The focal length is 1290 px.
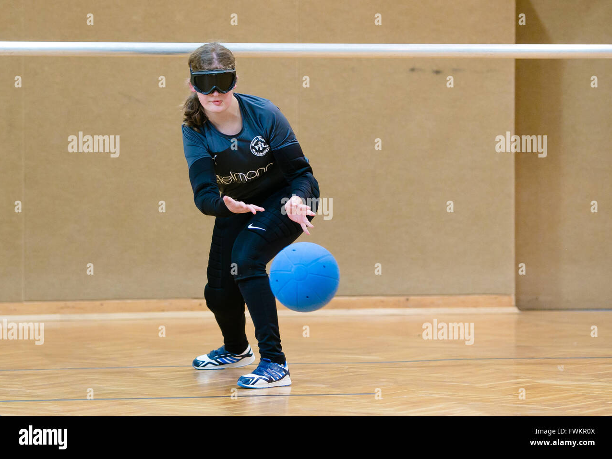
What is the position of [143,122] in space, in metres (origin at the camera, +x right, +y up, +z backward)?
(-1.60, 1.05, -12.70)

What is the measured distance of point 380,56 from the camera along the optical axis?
24.3 ft

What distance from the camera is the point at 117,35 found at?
12.7 metres

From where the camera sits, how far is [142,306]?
41.2ft

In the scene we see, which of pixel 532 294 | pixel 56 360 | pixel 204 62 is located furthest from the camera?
pixel 532 294

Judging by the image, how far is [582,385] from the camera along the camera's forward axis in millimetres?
6273

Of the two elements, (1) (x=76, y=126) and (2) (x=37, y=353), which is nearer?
(2) (x=37, y=353)

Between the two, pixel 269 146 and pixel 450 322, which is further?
pixel 450 322

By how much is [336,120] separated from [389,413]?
8.16 m

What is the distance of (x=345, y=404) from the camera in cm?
550

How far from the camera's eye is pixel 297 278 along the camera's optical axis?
6316mm

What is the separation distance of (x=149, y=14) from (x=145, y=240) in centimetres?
222

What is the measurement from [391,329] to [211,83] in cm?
519

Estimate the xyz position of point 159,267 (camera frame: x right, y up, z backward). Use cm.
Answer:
(-145, -38, -1274)

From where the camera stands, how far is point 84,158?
494 inches

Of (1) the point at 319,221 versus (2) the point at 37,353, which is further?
(1) the point at 319,221

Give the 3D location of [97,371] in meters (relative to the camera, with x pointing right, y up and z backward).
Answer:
(-1.16, -0.79, -7.18)

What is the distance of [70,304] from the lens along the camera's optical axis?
1239 centimetres

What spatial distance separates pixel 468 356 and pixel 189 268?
5.31m

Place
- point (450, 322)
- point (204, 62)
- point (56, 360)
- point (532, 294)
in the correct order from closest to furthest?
point (204, 62) < point (56, 360) < point (450, 322) < point (532, 294)

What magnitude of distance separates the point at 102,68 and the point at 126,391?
6975 millimetres

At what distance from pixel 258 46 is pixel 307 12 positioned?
5.99 m

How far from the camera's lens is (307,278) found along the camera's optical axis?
6297 millimetres
